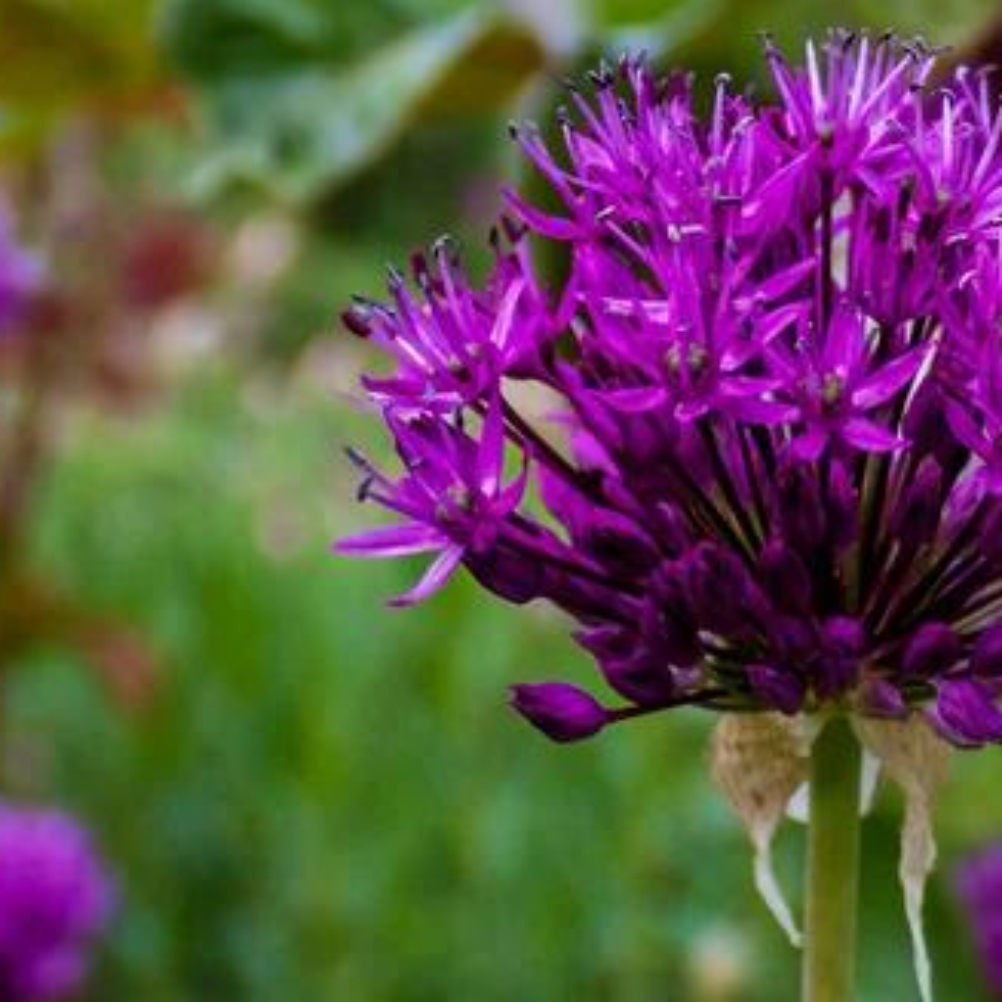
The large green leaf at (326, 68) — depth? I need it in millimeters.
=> The large green leaf at (326, 68) sits about 536mm away.
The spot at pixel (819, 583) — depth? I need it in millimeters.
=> The spot at pixel (819, 583) sits about 326mm away.
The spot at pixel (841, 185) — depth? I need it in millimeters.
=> The spot at pixel (841, 185) sits about 333mm away.
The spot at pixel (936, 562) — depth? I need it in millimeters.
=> The spot at pixel (936, 562) sits about 333mm away.
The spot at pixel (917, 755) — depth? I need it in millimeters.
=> The spot at pixel (917, 755) sits about 333mm away.
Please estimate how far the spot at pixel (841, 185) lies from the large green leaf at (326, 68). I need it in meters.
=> Close to 0.221m.
